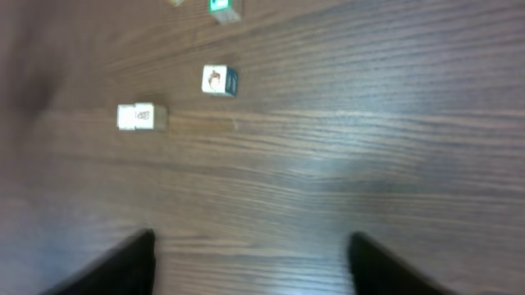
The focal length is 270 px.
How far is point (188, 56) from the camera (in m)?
0.36
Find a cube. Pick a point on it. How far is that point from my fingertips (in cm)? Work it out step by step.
Where the fingertips would meet: pixel (259, 244), depth ≈ 9.5 cm
Cube: pixel (219, 74), depth ≈ 30.8 cm
Forward = object depth - fingertip depth = 30.8 - 9.5 = 21.3 cm
Right of the fingertips ≈ -4.7 cm
Down from the fingertips ≈ -11.8 cm
Straight-line distance = √(forward² + right² + down²) = √(21.3² + (-4.7)² + (-11.8)²) = 24.8 cm
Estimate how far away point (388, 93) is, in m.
0.27
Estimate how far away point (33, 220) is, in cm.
47.9
